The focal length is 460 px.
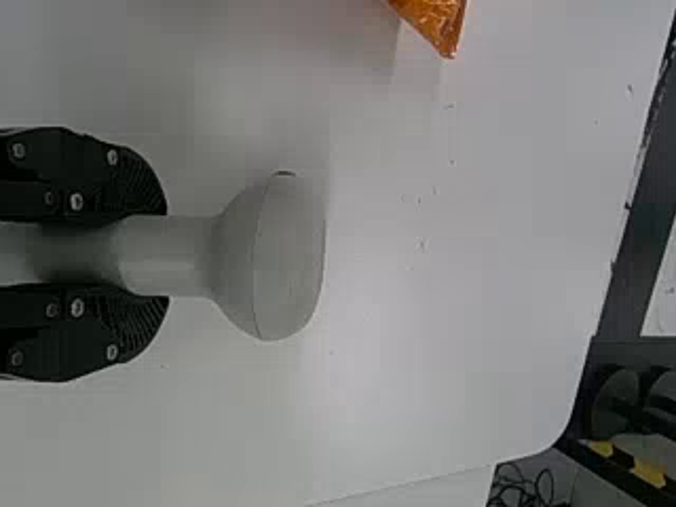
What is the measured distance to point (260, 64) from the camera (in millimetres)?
224

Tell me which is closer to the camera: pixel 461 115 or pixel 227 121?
pixel 227 121

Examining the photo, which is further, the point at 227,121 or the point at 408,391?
the point at 408,391

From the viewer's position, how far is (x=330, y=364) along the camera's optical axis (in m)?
0.28

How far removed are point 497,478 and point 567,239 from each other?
161.7 cm

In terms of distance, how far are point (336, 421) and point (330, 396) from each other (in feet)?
0.07

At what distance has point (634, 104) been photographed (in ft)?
1.25

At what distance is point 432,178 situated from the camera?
0.963 feet

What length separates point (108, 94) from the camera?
19.3cm

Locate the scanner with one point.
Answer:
(275, 258)

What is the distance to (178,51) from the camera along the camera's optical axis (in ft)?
0.67

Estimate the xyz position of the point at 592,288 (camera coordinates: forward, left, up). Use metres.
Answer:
(0.408, -0.219, -0.030)

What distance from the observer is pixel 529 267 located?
0.36 m

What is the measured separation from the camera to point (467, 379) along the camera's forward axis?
35.2cm

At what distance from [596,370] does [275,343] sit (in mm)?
1999

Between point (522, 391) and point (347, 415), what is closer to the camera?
point (347, 415)

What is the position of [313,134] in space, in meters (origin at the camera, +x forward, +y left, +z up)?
(0.247, 0.013, 0.064)

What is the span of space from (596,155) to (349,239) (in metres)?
0.23

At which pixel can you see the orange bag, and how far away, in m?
(436, 20), 0.228 m
